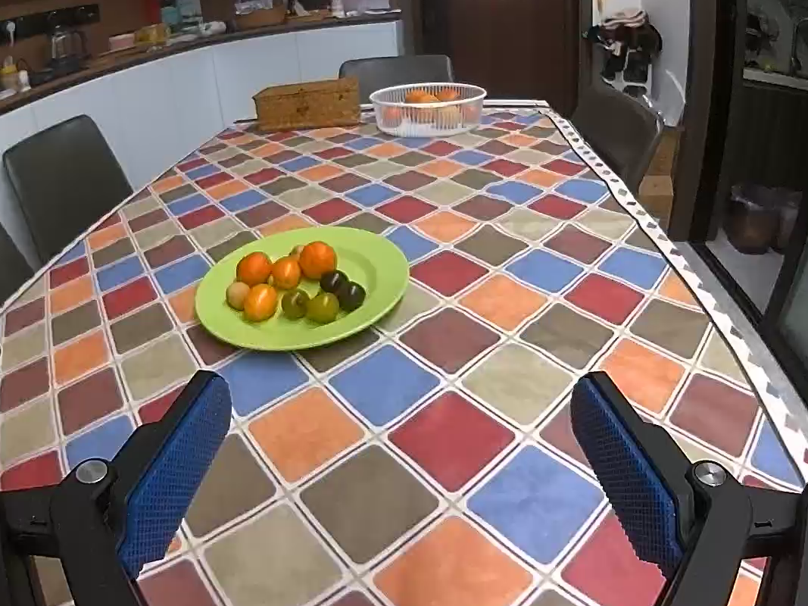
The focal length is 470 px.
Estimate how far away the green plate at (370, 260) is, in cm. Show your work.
Real size ≈ 21.8 cm
Opposite edges: (195, 310), (408, 267)
Size in the image = √((408 − 195)² + (310 − 267)²) = 217 px
Depth = focal length × real size / size in the image = 470 × 21.8 / 217 = 47.2 cm
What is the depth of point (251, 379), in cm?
36.5
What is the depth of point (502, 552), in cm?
22.2
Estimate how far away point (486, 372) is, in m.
0.360
